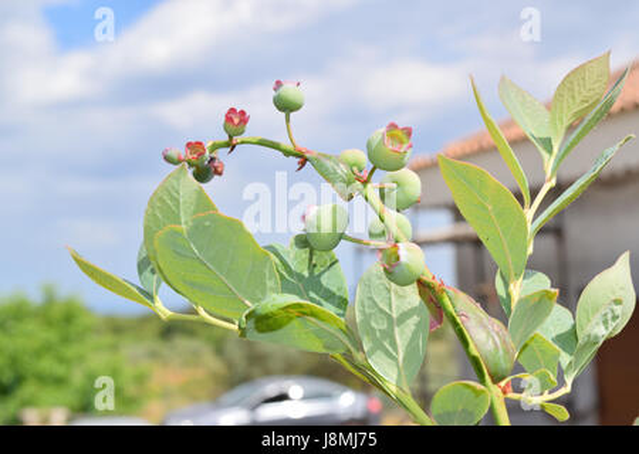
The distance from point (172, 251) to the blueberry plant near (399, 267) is 5cm.
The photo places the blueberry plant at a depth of 25cm.
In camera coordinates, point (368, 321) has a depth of 26cm.
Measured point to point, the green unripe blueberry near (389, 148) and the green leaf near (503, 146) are 4cm apart.
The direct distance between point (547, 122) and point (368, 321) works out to 9cm.
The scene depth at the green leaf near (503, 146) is 28cm.
